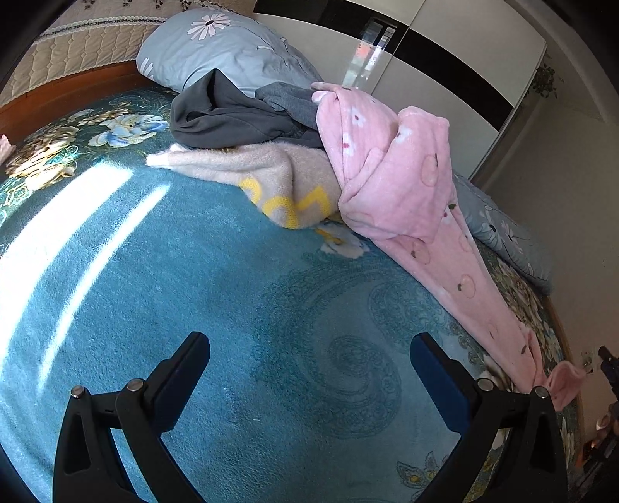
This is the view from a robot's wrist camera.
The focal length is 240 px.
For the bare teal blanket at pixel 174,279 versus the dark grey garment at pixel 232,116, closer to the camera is the bare teal blanket.
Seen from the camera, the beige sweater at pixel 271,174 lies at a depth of 28.0 centimetres.
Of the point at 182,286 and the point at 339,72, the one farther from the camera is the point at 339,72.
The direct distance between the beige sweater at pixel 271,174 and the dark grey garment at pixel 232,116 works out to 13.2 centimetres.
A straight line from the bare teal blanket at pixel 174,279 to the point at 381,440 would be 23.6 centimetres long.
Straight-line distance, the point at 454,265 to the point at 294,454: 37.0 centimetres.
